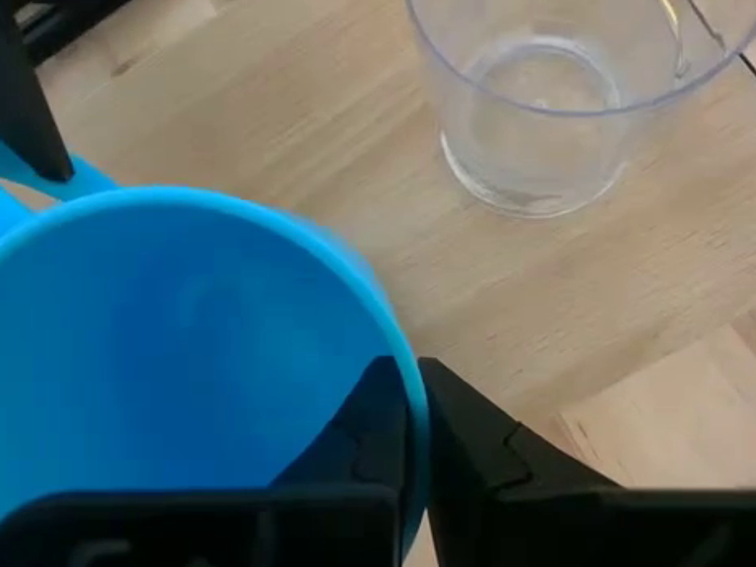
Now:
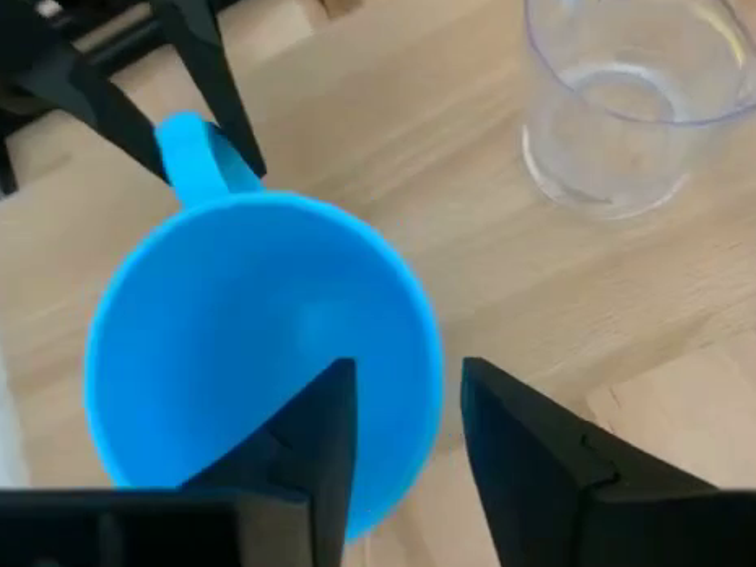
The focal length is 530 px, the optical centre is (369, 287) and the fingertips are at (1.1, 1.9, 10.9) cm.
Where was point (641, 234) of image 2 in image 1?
[586, 231]
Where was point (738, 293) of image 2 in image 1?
[699, 290]
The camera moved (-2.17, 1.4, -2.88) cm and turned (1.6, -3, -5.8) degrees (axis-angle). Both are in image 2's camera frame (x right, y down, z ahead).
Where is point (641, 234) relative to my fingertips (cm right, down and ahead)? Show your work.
In image 1: (586, 231)
Lens distortion: small
Without the rotation = (586, 231) rotated by (-1.6, 3, 5.8) degrees = (623, 269)
Disparity in y = 269 - 234 = 35 px
Pixels from centre = 269 - 287 = -18 px
Depth = (focal length × move down - pixels from centre × move ahead) / disparity = (530 × 1.4 - (-18) × (-2.88)) / 35 = (742 - 51.84) / 35 = 690.16 / 35 = 19.7 cm
Right of the camera = (x - centre x) × depth / focal length = (641 - 369) × 19.7 / 530 = 10.1 cm
Down from the camera = (y - centre y) × depth / focal length = (234 - 287) × 19.7 / 530 = -2.0 cm
From the fingertips = (right, down, depth) - fingertips = (10.1, -2.0, 19.7) - (1.1, 1.9, 10.9) = (9.0, -3.9, 8.8) cm
Between the fingers? no
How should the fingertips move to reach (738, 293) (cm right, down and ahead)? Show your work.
In image 1: (699, 290)
Lens distortion: small
Without the rotation = (699, 290) rotated by (-1.6, 3, 5.8) degrees = (736, 341)
Disparity in y = 341 - 293 = 48 px
Pixels from centre = 341 - 287 = 54 px
Depth = (focal length × move down - pixels from centre × move ahead) / disparity = (530 × 1.4 - 54 × (-2.88)) / 48 = (742 - (-155.52)) / 48 = 897.52 / 48 = 18.7 cm
Right of the camera ≈ 13.2 cm
Down from the camera ≈ 0.2 cm
From the fingertips = (right, down, depth) - fingertips = (13.2, 0.2, 18.7) - (1.1, 1.9, 10.9) = (12.1, -1.7, 7.8) cm
Between the fingers? no
